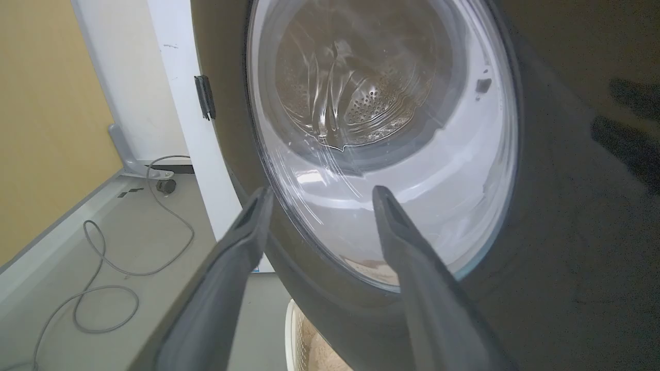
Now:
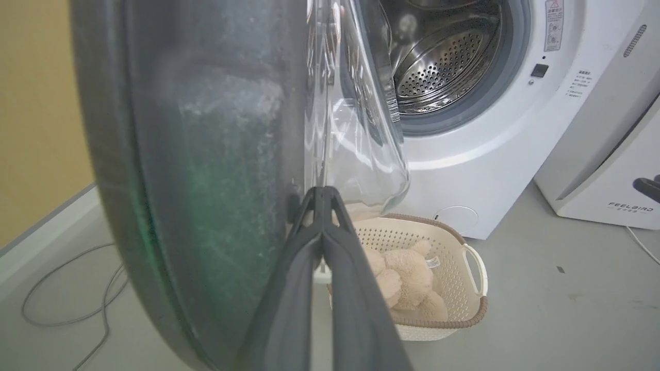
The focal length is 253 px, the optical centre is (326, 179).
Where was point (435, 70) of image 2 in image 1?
[376, 95]
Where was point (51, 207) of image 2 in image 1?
out of view
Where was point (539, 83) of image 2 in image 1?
[484, 98]
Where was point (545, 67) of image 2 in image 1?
[488, 81]
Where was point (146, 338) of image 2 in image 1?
out of view
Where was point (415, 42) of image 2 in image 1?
[352, 70]
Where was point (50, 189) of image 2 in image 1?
out of view
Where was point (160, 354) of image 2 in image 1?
out of view
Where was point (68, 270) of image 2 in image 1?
out of view
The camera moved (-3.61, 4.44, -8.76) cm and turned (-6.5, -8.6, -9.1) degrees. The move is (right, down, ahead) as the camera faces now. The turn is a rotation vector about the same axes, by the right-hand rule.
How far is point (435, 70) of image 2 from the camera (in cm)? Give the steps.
Same point in image 1: (376, 95)
Lens distortion: small
With the camera's turn undone = (376, 95) rotated by (6.5, 8.6, 9.1) degrees = (437, 70)
Disparity in x = 437 - 435 = 2 px, too small to triangulate
Depth: about 77.3 cm
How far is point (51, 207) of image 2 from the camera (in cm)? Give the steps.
Same point in image 1: out of view, so can't triangulate
Depth: about 65.4 cm
